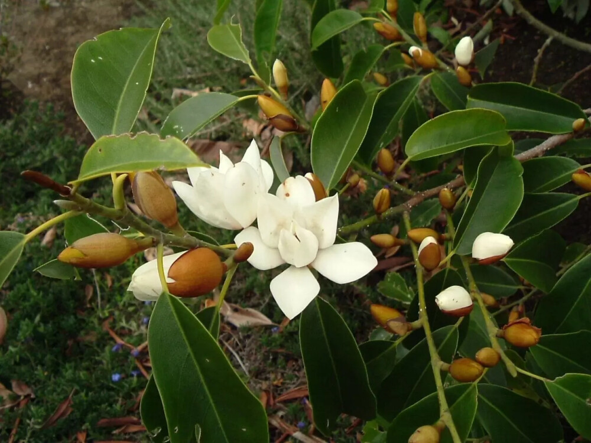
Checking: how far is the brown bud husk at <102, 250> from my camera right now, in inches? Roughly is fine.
9
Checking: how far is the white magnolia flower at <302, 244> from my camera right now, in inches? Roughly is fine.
10
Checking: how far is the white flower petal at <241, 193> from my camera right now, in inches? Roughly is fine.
10
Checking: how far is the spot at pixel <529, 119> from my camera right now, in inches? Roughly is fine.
13
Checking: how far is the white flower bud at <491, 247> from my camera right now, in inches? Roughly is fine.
11
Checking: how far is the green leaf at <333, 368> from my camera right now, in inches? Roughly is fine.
12
